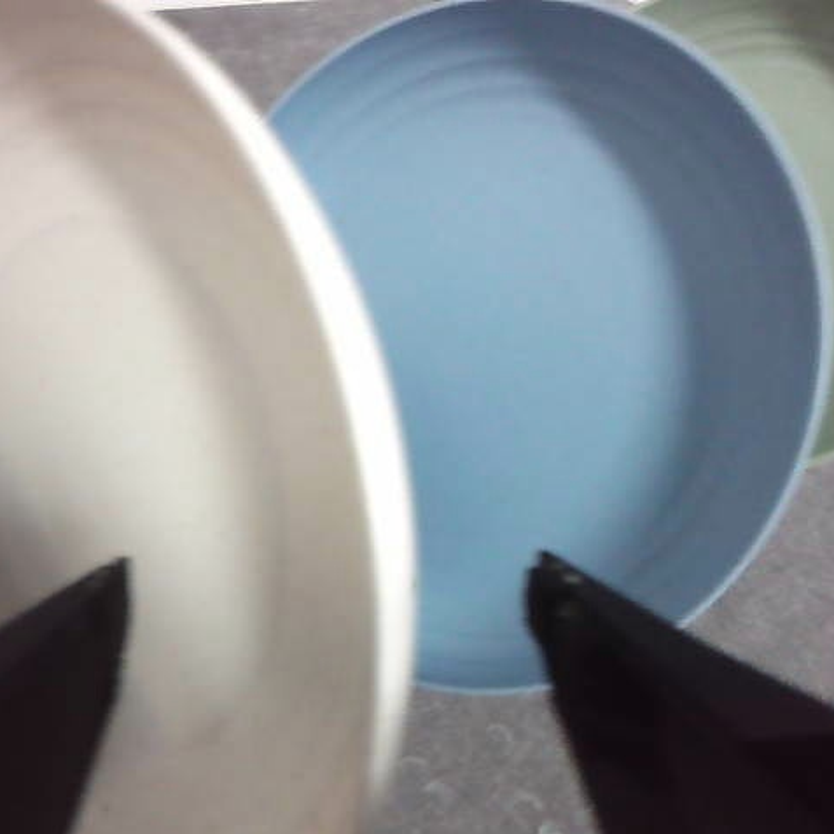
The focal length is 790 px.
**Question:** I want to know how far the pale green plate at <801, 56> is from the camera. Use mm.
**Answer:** 313 millimetres

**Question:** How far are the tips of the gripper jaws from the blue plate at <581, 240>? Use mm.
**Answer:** 153 millimetres

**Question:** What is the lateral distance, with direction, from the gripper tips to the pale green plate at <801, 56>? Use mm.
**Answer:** right 185 millimetres

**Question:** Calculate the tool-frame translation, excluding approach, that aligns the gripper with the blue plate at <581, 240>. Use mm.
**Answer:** right 75 millimetres, up 39 millimetres

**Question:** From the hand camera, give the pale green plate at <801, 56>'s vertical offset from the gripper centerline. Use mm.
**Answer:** up 97 millimetres

